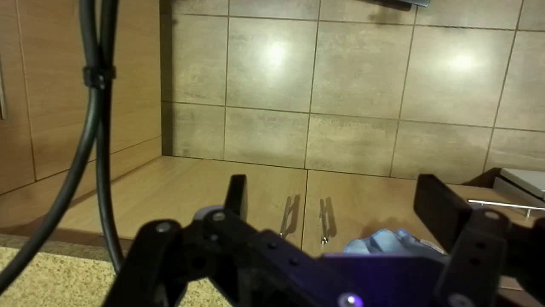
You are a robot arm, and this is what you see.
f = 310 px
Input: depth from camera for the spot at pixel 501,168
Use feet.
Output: 4.0 feet or so.
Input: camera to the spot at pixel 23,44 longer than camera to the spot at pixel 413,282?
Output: yes
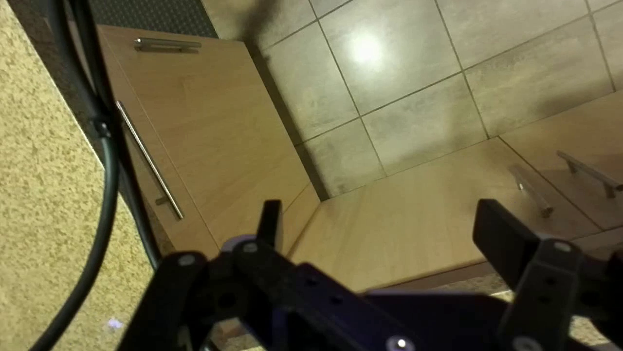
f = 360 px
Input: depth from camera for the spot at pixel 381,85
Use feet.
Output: 3.8 feet or so.
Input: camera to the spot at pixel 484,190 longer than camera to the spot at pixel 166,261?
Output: yes
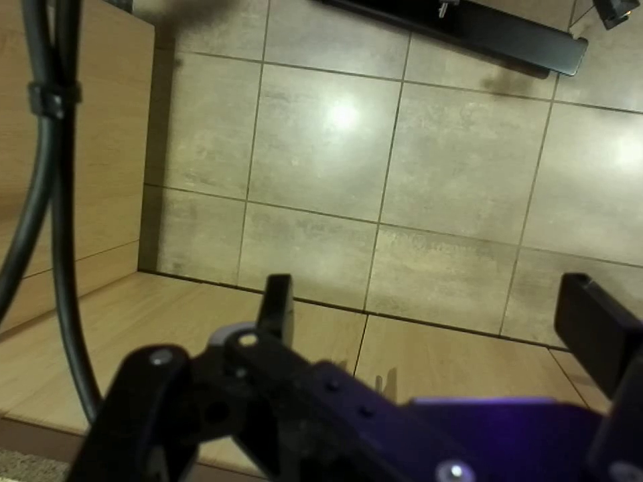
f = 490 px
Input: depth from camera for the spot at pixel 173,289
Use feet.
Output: 3.7 feet or so.
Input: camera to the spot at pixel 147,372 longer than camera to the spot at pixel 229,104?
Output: no
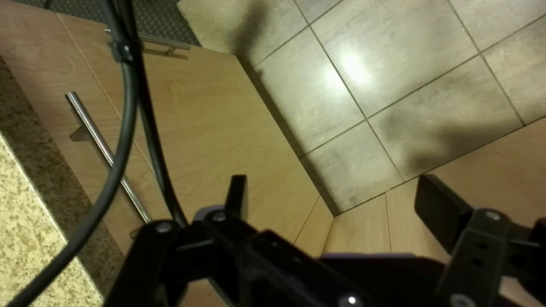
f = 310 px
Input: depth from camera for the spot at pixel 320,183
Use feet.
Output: 3.4 feet or so.
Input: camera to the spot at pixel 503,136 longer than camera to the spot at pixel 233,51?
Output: no
